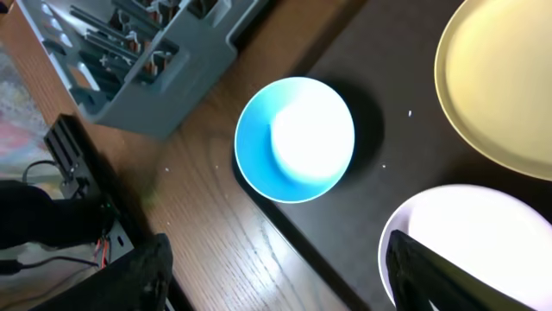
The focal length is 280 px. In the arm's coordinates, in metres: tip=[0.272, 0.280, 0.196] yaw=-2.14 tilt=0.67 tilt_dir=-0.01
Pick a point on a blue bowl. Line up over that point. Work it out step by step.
Blue bowl: pixel (277, 180)
Going straight down, the gripper lands at: (352, 213)
Gap right in the image ≈ -0.075 m
Gap up in the image ≈ 0.034 m
Image right, in the arm's axes = (cos(yaw), sin(yaw)) = (cos(-2.14), sin(-2.14)) = (-0.539, -0.842)
Image up, in the arm's axes = (-sin(yaw), cos(yaw)) = (0.842, -0.539)
Move = gap right × image right + gap up × image up = -0.075 × (-0.539, -0.842) + 0.034 × (0.842, -0.539) = (0.069, 0.045) m
New position = tip + move = (0.272, 0.280) + (0.069, 0.045) = (0.341, 0.325) m
Distance to move = √(0.069² + 0.045²) = 0.082 m
Lined up before the move (within 0.02 m)? 0.082 ≥ 0.02, so no
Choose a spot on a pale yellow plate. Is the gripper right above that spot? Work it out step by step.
Pale yellow plate: pixel (493, 60)
Going straight down, the gripper lands at: (352, 213)
Gap right in the image ≈ 0.126 m
Gap up in the image ≈ 0.137 m
Image right, in the arm's axes = (cos(yaw), sin(yaw)) = (cos(-2.14), sin(-2.14)) = (-0.539, -0.842)
Image up, in the arm's axes = (-sin(yaw), cos(yaw)) = (0.842, -0.539)
Move = gap right × image right + gap up × image up = 0.126 × (-0.539, -0.842) + 0.137 × (0.842, -0.539) = (0.047, -0.180) m
New position = tip + move = (0.272, 0.280) + (0.047, -0.180) = (0.319, 0.100) m
Distance to move = √(0.047² + (-0.180)²) = 0.186 m
Lined up (within 0.02 m)? 0.186 ≥ 0.02, so no
